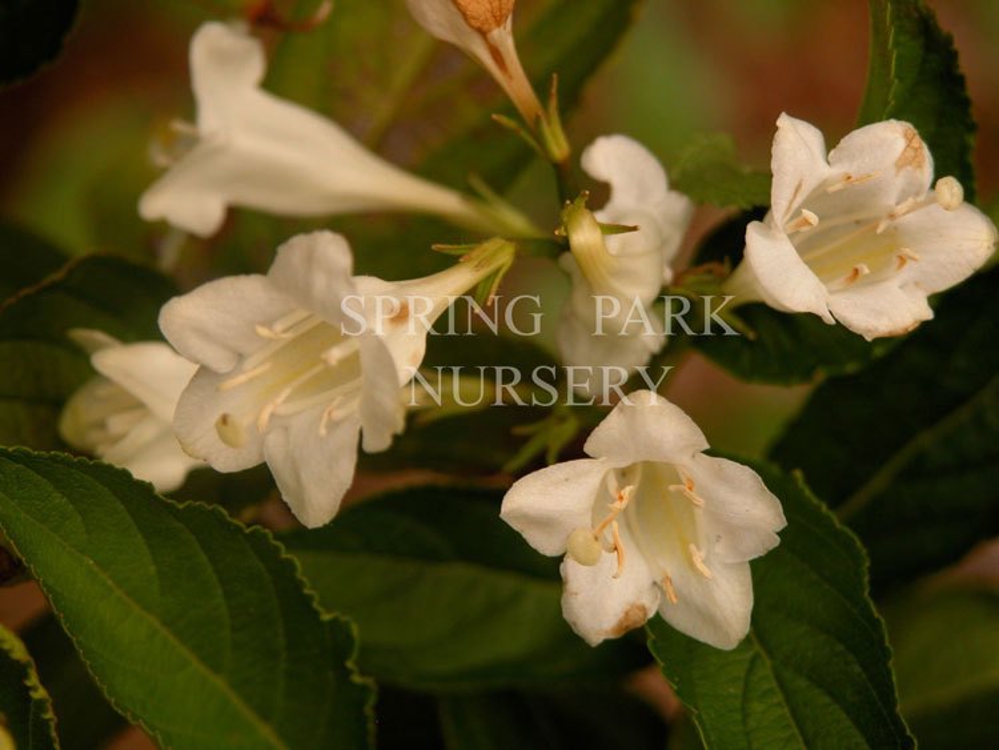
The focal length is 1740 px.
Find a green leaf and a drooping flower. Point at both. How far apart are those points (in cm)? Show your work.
Green leaf: pixel (450, 594), depth: about 16.7 cm
Drooping flower: pixel (277, 153), depth: about 16.2 cm
Gap across the image: about 4.5 cm
Depth gap = 16.7 - 16.2 = 0.5 cm
Straight-line distance = sqrt(gap across the image^2 + depth gap^2) = sqrt(4.5^2 + 0.5^2) = 4.5 cm
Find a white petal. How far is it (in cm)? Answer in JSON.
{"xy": [223, 319], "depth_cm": 13.7}
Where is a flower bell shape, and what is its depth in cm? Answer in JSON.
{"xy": [307, 363], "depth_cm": 14.4}
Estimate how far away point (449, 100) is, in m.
0.184
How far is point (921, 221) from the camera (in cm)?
14.1
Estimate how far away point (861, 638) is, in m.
0.140
